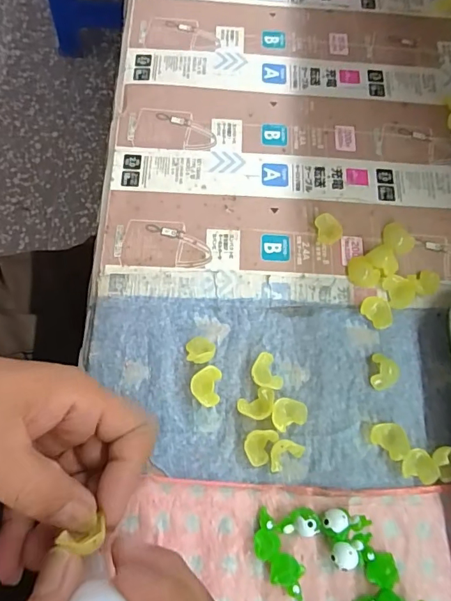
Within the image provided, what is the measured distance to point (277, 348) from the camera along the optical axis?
0.968ft

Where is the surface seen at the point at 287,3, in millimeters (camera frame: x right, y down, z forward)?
(55, -264, 400)

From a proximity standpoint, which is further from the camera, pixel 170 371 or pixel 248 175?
pixel 248 175

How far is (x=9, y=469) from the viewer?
7.36 inches

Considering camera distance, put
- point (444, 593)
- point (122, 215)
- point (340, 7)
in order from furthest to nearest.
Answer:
point (340, 7), point (122, 215), point (444, 593)

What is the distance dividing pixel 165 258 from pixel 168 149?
0.294 ft

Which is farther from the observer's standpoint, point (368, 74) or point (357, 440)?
point (368, 74)

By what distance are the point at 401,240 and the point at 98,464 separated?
24.7 centimetres

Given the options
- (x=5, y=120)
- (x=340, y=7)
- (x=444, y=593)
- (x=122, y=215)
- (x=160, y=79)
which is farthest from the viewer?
(x=5, y=120)

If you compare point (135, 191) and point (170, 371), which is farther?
point (135, 191)

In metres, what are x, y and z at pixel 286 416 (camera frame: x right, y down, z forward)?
(0.038, 0.072, 0.279)

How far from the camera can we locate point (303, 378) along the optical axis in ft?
0.951

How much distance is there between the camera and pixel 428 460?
273mm

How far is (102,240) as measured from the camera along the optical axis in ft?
1.036

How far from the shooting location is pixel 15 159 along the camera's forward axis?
118.6 cm

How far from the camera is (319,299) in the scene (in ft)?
1.012

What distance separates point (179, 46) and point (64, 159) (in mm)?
914

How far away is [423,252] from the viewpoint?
32.7 centimetres

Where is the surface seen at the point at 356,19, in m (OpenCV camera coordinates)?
(0.115, -0.247, 0.395)

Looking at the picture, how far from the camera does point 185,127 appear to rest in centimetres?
34.9

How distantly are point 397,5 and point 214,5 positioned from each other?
0.164 meters

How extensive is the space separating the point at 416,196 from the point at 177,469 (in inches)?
10.22

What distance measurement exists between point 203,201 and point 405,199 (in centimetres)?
15.3
